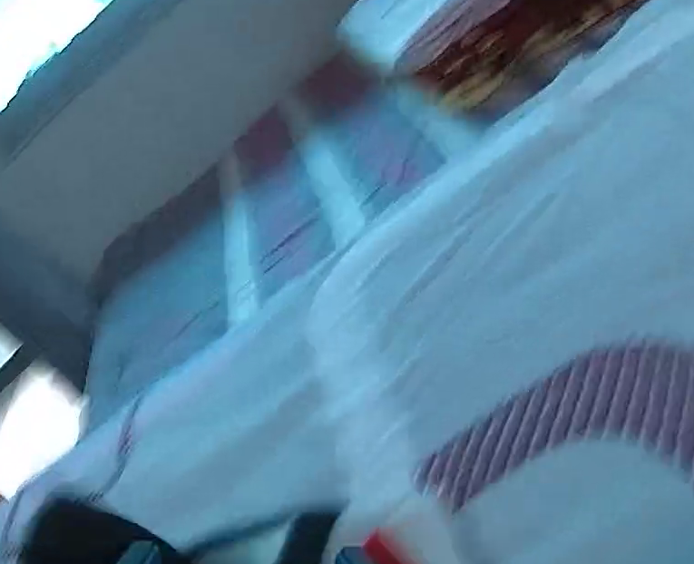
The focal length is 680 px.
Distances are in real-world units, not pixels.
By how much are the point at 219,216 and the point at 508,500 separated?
1.26 meters

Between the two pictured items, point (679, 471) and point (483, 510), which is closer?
point (679, 471)

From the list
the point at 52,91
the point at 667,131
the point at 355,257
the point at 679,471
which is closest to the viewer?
the point at 679,471

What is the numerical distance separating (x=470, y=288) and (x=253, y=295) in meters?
0.80

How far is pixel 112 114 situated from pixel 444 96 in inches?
36.92

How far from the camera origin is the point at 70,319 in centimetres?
166.1

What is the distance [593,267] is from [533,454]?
0.07 metres

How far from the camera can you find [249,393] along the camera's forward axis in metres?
0.27

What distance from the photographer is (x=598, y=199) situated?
22.6cm

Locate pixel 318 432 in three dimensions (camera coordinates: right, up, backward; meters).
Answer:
(-0.009, -0.052, -0.230)

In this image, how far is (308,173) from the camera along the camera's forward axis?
4.059 ft

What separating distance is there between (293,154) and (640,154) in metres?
1.17

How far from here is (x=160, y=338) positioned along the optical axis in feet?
3.67

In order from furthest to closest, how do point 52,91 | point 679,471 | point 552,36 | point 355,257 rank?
point 52,91
point 552,36
point 355,257
point 679,471

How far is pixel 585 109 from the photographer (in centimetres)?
27.1

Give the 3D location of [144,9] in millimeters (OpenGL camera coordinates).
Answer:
(-470, 694, -1532)

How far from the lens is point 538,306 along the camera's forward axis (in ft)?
0.68

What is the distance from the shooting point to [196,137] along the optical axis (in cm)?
167.1

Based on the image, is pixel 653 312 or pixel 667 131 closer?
pixel 653 312

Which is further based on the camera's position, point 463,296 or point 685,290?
point 463,296

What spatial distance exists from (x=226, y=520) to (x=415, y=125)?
95.1 cm

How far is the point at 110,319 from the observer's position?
1360mm

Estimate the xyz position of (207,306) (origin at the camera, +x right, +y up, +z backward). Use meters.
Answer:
(-0.228, -0.038, -1.095)
